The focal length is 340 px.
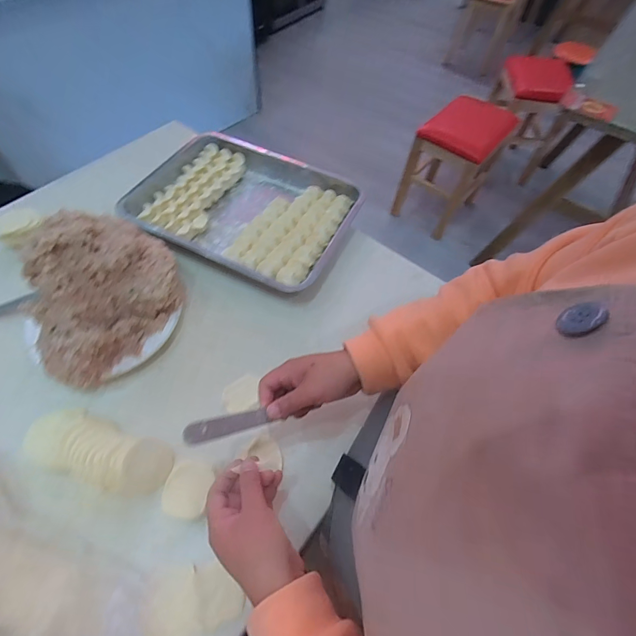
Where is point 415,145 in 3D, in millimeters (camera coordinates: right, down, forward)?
(398, -712, 1402)

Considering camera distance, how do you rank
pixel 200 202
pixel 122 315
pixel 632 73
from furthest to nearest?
pixel 632 73 > pixel 200 202 > pixel 122 315

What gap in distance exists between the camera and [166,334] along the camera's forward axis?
0.516m

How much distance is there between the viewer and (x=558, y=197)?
1.195 metres

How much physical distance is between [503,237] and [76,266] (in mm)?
1437

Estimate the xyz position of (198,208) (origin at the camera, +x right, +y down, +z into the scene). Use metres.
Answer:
(-0.227, -0.209, 0.638)

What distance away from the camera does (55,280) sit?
0.423 meters

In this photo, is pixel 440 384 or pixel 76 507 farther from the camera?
pixel 76 507

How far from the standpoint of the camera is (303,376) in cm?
37.3

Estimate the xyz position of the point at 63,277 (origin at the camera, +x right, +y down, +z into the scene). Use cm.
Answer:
(-32.4, -5.3, 42.4)

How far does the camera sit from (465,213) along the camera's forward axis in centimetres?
171.2

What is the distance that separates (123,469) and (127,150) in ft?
2.321

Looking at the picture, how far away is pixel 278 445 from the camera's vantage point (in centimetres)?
45.5

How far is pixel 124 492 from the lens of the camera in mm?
402

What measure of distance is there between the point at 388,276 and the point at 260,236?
0.240 metres

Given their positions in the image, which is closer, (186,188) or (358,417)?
(358,417)

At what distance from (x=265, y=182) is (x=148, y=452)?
552 mm

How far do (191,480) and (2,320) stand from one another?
15.74 inches

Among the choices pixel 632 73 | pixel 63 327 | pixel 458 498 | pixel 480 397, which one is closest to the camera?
pixel 458 498

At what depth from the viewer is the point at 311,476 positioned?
0.446 m

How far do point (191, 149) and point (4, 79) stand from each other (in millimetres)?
1443

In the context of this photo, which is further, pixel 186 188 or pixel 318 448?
pixel 186 188

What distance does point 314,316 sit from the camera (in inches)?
22.34
